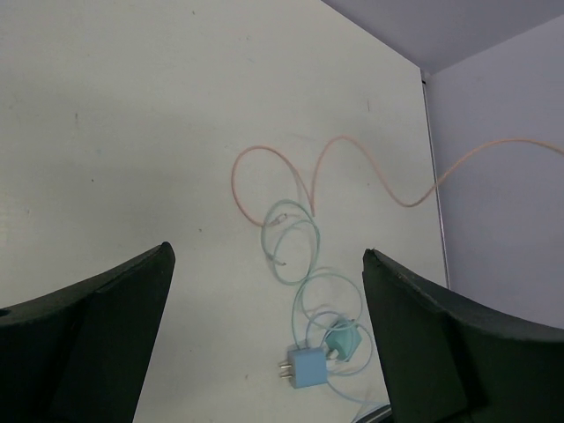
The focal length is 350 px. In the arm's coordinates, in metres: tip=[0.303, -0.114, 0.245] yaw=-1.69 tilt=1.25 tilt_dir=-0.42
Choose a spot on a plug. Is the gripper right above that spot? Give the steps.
Plug: at (306, 366)
Where the gripper would land: (110, 277)
Offset right in the image ≈ 0.233 m
Offset up in the image ≈ -0.096 m
Image right, in the arm's axes = (cos(yaw), sin(yaw)) = (cos(-1.69), sin(-1.69)) = (-0.119, -0.993)
Image up, in the arm's axes = (-sin(yaw), cos(yaw)) = (0.993, -0.119)
Move = offset right * image right + offset up * image up = 0.233 * (-0.119, -0.993) + (-0.096) * (0.993, -0.119) = (-0.123, -0.220) m
Goal = tip + move = (0.303, -0.114) + (-0.123, -0.220) = (0.180, -0.334) m
Length of the move = sqrt((-0.123)^2 + (-0.220)^2) = 0.252 m
Lined up (within 0.02 m)? 0.252 >= 0.02, so no
